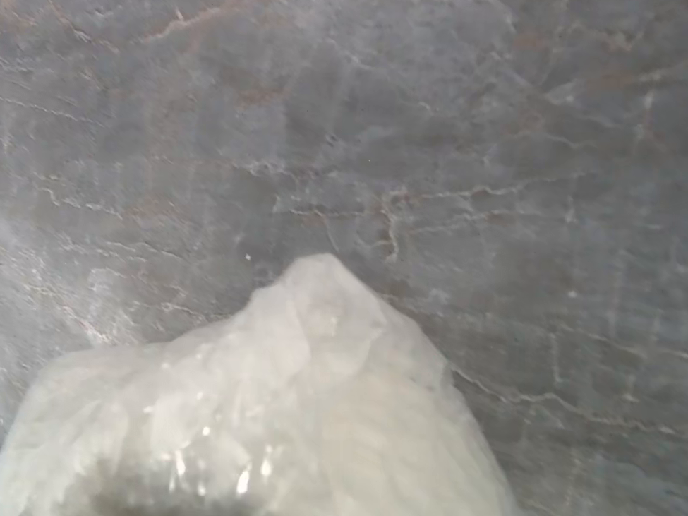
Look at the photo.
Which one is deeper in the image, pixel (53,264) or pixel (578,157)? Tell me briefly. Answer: Measured from the camera, the farther of pixel (578,157) and pixel (53,264) is pixel (53,264).
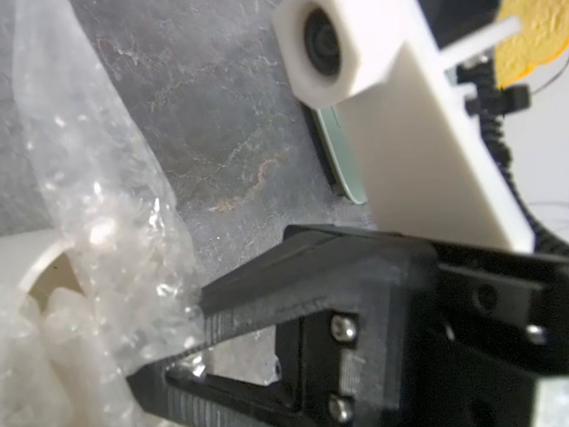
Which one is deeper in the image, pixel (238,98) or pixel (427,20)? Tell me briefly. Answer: Measured from the camera, the farther of pixel (427,20) and pixel (238,98) is pixel (238,98).
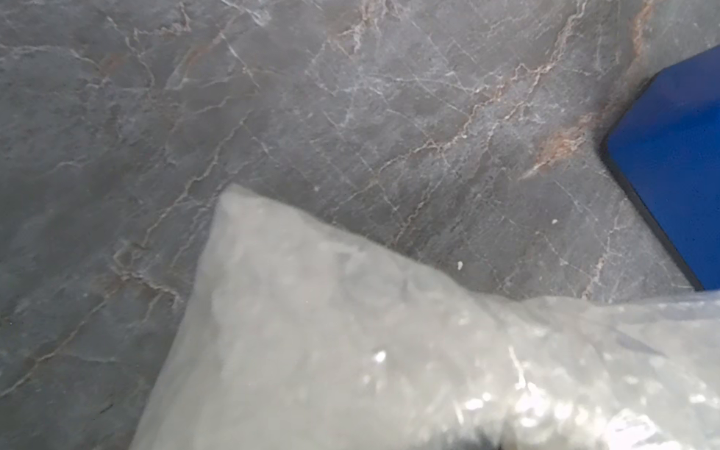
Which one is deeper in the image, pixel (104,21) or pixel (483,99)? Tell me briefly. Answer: Measured from the camera, the farther of pixel (483,99) and pixel (104,21) is pixel (483,99).
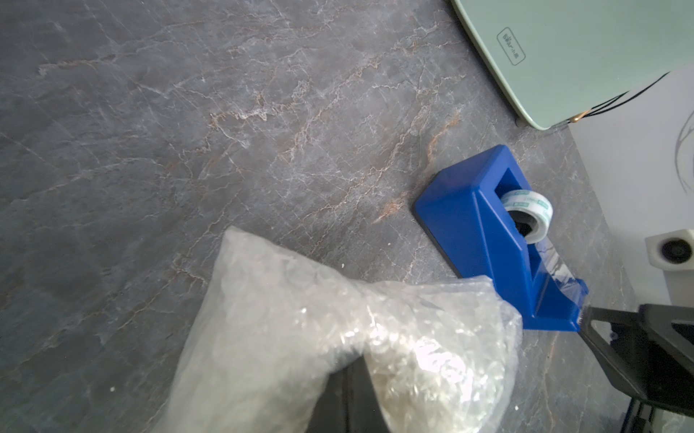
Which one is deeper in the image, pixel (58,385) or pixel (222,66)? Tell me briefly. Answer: Measured from the camera, the farther of pixel (222,66) and pixel (58,385) is pixel (222,66).
